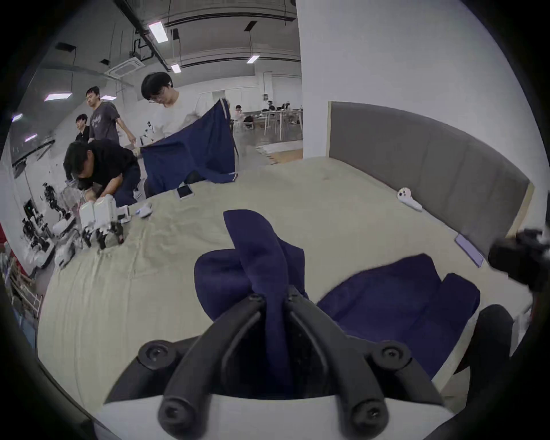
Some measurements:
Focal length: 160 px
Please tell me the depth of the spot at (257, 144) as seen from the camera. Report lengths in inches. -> Roughly 139.4 in from the viewpoint.
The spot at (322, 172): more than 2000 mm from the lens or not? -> No
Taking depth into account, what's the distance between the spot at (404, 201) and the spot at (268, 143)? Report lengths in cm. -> Estimated: 348.9 cm.
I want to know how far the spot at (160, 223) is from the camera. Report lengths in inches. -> Roughly 20.4 in.
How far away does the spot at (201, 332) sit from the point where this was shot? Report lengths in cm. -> Close to 24.0 cm.
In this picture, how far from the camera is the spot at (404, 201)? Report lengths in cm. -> It's about 53.9 cm away.
